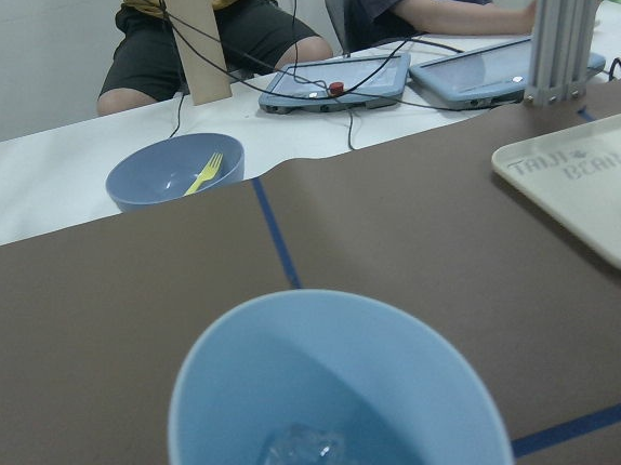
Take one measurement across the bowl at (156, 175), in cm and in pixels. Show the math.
Actual size ~ 19.4 cm
Opposite edges: (106, 186), (242, 149)
Size in pixels = sqrt((242 - 106)**2 + (186 - 149)**2) = 141 px
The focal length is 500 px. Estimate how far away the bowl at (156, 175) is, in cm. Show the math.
Depth = focal length * actual size / size in pixels = 500 * 19.4 / 141 = 68.8 cm
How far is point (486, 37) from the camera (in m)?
1.166
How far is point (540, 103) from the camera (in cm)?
62.5
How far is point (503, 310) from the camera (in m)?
0.381
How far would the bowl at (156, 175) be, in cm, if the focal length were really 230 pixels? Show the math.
Depth = focal length * actual size / size in pixels = 230 * 19.4 / 141 = 31.6 cm
